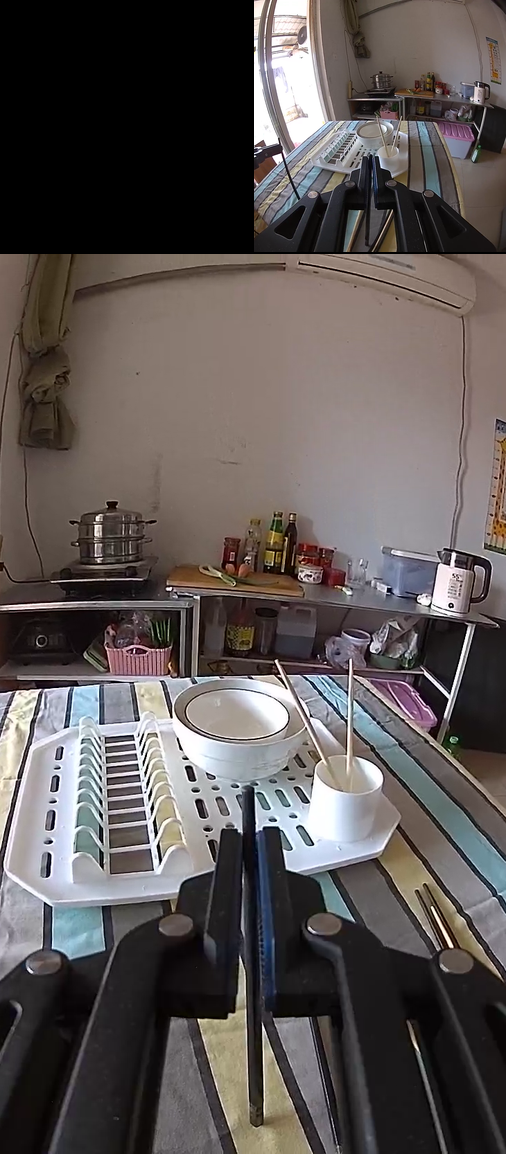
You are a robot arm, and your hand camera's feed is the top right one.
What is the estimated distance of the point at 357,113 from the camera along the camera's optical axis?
1.710 meters

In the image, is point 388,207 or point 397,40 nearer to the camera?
point 388,207

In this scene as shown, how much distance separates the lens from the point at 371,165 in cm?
11.3

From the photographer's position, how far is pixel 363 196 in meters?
0.068

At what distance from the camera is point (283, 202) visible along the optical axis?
23.3cm

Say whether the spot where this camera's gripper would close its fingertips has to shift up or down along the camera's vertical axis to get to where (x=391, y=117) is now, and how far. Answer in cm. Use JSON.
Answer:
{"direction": "up", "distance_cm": 13.9}

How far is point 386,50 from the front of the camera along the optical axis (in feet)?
4.986

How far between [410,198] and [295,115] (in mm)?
4218

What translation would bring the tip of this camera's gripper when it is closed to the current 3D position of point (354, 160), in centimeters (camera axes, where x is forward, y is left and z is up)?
(30.5, 8.2, -9.0)

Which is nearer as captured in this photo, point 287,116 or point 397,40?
point 397,40

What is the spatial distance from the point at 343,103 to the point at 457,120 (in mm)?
1552

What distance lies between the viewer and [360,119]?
1797mm

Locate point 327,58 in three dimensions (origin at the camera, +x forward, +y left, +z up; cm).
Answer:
(112.8, 59.0, 80.2)

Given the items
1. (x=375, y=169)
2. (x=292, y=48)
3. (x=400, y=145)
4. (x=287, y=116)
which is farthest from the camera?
(x=287, y=116)

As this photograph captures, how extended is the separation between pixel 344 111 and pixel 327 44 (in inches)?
36.42

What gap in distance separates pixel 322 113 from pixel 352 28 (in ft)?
4.301

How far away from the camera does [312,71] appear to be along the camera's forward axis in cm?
116.8

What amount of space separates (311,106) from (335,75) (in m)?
1.840

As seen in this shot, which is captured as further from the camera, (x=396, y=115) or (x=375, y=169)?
(x=396, y=115)

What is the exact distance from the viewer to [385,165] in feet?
1.155

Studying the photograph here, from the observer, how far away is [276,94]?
2.458ft

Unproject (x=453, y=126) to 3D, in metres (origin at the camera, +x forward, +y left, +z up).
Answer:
(1.367, -0.989, -0.003)

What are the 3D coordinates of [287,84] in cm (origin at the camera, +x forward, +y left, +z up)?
(209.4, 216.8, 104.3)

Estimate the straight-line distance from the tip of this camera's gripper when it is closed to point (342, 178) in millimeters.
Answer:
291

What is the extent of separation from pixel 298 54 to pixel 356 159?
320.8cm

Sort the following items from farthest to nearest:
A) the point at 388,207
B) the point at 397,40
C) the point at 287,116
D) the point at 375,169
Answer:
the point at 287,116
the point at 397,40
the point at 375,169
the point at 388,207

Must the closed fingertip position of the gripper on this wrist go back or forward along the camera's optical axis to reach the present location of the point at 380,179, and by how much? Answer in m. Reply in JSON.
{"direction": "back", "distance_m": 0.043}
